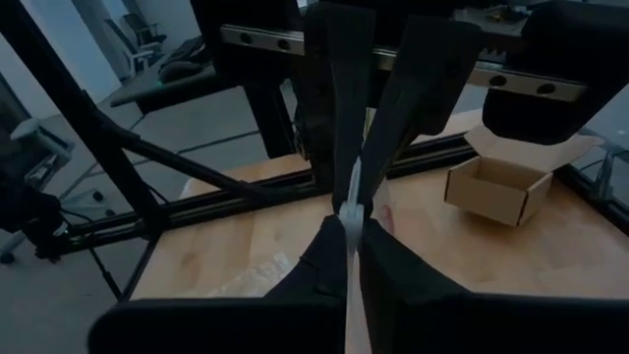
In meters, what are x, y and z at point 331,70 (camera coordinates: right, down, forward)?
(0.006, -0.044, 0.129)

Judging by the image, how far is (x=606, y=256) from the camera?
1.261ft

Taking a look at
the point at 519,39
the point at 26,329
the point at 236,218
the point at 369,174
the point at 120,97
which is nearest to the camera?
the point at 369,174

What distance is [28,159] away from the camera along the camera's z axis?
68.12 inches

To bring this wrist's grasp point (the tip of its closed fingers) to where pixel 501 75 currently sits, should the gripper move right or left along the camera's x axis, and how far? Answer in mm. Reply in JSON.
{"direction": "right", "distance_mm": 71}

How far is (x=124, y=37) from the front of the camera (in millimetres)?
3699

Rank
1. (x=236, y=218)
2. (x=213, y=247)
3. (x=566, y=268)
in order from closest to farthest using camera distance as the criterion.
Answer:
(x=566, y=268) < (x=213, y=247) < (x=236, y=218)

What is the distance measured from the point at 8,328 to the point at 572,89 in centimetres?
218.2

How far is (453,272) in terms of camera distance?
415mm

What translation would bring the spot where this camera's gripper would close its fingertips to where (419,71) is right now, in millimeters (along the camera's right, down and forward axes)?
(28, -60, 13)

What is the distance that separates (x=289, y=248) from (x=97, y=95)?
475.8 cm

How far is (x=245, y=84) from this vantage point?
7.33 inches

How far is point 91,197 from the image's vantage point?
2.360 meters

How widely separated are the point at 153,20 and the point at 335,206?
5417 mm

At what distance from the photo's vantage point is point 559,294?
36.1 centimetres

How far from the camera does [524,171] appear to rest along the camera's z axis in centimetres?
46.3

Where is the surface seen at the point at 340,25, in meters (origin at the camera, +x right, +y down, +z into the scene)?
(0.009, -0.061, 0.127)

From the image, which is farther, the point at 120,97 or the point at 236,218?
the point at 120,97

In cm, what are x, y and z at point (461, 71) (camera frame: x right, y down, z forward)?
(5.8, -4.3, 12.8)

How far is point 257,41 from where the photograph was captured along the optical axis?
15.9 centimetres

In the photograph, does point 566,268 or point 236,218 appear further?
point 236,218

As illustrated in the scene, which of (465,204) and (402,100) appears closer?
(402,100)

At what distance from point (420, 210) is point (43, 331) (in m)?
1.772

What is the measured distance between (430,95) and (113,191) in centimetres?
278.9

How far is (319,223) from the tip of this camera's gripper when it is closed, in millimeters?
448

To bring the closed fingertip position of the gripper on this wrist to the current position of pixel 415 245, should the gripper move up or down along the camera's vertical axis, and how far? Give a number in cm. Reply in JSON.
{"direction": "down", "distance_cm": 7.9}

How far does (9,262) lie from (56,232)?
1.891 m
